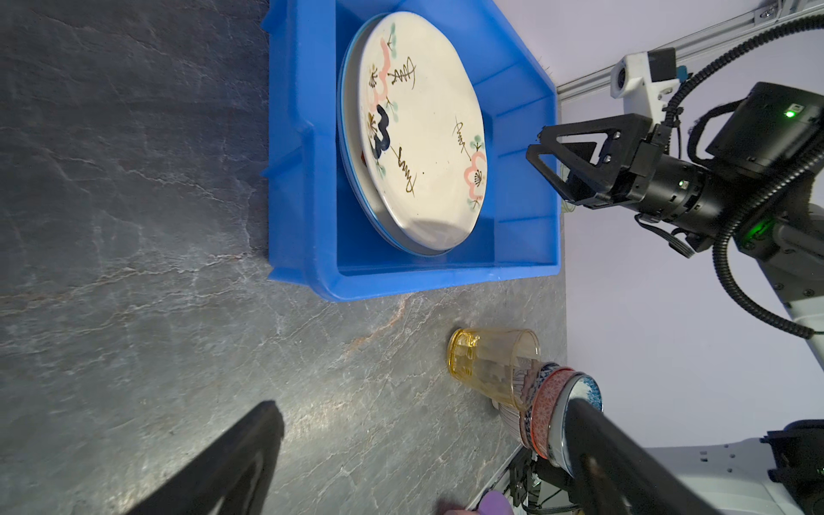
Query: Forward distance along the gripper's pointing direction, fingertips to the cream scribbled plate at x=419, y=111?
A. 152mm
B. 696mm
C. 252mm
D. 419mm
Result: C
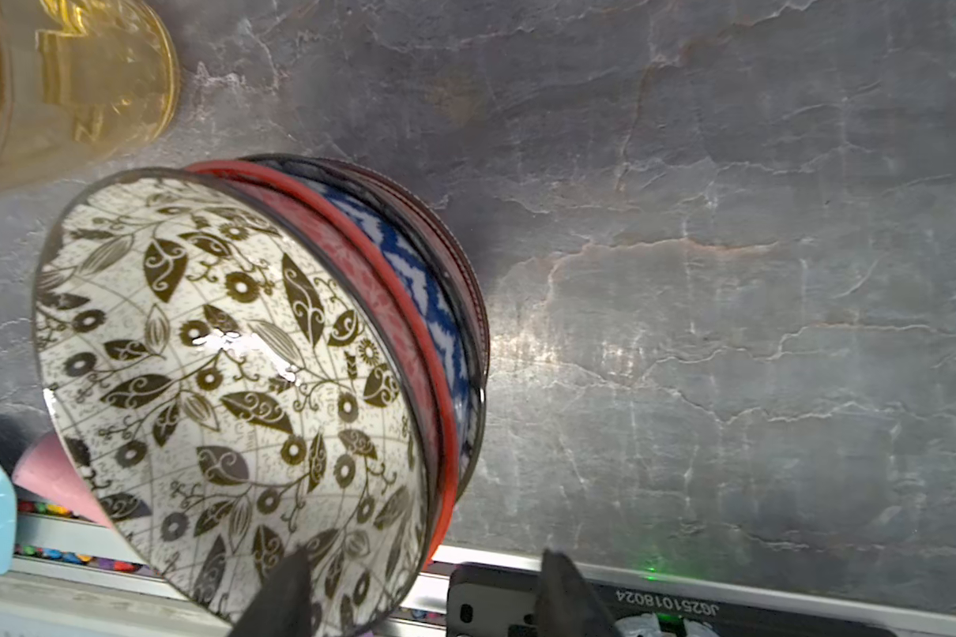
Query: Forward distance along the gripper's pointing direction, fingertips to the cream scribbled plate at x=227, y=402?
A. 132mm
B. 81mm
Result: B
